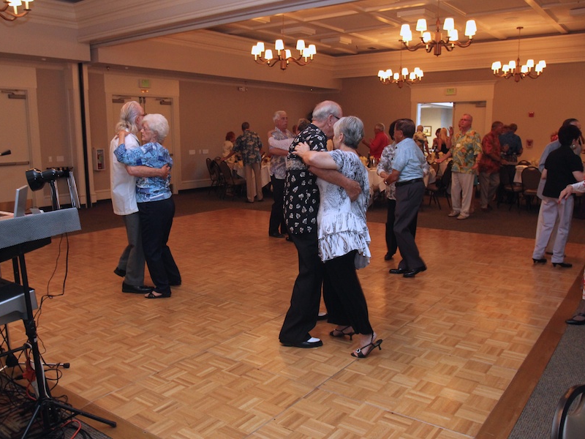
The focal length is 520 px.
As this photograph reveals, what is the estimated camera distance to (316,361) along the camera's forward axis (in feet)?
11.3

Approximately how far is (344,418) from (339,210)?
122cm

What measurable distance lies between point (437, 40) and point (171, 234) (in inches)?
198

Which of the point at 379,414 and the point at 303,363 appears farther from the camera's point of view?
the point at 303,363

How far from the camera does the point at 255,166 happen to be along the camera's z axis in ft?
36.3

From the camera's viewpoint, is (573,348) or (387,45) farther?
(387,45)

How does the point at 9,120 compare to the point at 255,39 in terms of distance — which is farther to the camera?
the point at 255,39

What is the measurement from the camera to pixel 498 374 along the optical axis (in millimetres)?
3272

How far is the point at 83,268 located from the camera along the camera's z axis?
5776 mm

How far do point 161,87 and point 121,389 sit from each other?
10048 millimetres

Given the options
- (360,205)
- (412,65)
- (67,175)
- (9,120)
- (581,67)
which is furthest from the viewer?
(412,65)

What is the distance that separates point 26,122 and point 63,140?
2.60ft

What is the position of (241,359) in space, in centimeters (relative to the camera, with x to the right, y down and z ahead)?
(-34, 93, 345)

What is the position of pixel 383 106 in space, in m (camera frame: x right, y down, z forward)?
(2.70, -3.35, 15.58)

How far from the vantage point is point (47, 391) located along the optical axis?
8.90ft

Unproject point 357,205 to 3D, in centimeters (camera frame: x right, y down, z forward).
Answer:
(42, -9, 335)

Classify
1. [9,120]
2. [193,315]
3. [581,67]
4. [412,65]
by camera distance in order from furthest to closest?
[412,65] → [581,67] → [9,120] → [193,315]

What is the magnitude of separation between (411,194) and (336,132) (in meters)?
2.22

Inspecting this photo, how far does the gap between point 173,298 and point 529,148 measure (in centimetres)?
1122

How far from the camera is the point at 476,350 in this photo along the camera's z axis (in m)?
3.64

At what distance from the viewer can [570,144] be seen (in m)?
5.30

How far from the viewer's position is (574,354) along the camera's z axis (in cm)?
357

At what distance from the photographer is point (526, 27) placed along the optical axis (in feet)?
38.1
